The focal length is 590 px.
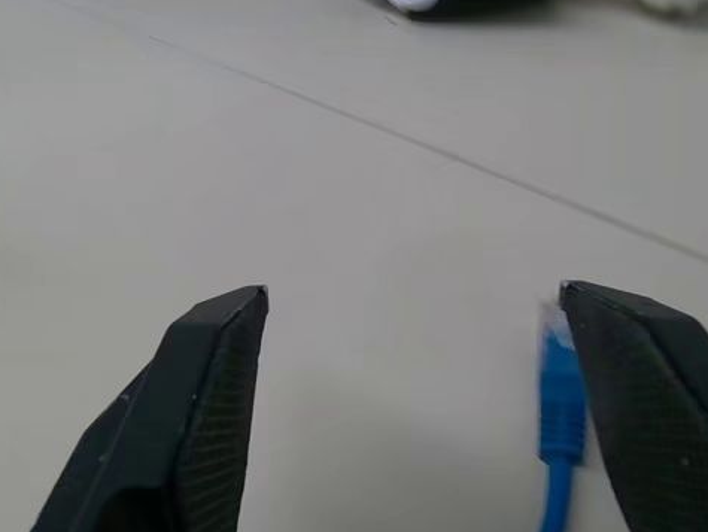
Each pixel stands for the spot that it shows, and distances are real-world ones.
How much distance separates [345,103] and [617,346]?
0.172 meters

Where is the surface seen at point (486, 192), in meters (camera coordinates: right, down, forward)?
(0.043, -0.024, 0.189)

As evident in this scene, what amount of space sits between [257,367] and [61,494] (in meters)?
0.034

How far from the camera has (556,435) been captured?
11.9 centimetres

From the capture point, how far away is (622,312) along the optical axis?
0.262ft

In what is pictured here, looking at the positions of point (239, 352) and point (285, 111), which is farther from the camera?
point (285, 111)

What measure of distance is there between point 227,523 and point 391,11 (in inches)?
10.12

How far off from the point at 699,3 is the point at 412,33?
131mm

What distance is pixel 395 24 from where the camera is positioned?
269mm

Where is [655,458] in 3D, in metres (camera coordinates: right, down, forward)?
(0.037, 0.023, 0.071)

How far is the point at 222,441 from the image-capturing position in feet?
0.238

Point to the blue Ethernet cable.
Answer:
(558, 415)

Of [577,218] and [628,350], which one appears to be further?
[577,218]

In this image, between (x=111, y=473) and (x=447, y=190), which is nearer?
(x=111, y=473)

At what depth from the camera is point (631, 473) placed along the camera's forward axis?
0.255 ft

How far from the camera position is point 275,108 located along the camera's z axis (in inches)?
9.03

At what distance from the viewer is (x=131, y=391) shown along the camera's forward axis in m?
0.068

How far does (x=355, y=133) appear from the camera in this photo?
216 mm
